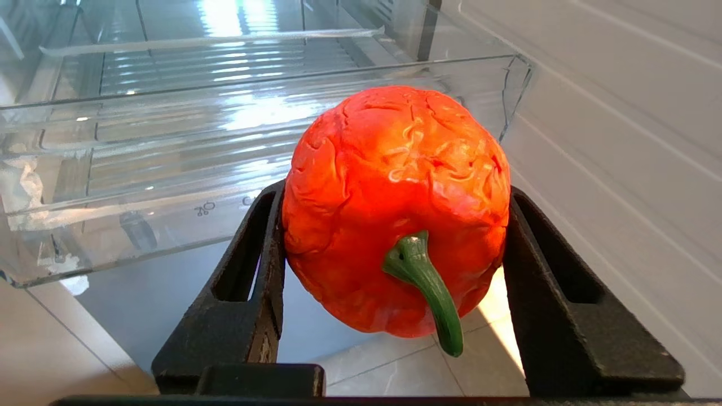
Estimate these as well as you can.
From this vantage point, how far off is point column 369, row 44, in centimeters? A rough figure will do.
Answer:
58 centimeters
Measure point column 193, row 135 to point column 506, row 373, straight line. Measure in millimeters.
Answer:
1161 millimeters
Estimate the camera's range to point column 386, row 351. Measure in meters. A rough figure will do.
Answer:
1.14 meters
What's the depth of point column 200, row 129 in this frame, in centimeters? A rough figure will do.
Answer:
27 centimeters
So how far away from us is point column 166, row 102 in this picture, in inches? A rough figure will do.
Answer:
10 inches
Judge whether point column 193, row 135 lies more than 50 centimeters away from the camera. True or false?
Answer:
false
